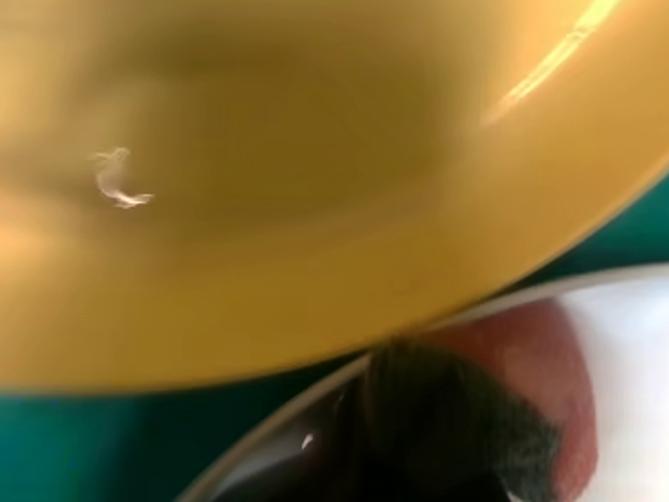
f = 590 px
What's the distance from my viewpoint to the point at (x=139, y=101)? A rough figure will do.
9 cm, roughly.
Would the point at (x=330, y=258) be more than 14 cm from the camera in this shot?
no
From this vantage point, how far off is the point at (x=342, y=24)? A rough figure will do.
9 cm from the camera.
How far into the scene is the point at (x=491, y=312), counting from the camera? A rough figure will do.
10 cm.
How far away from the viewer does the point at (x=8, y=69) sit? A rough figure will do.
That's 9 cm.
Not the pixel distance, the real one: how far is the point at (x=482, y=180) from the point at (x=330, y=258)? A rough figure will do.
It's about 3 cm.
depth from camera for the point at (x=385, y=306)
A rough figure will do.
9 cm from the camera.
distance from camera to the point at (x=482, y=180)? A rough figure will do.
Its depth is about 9 cm.
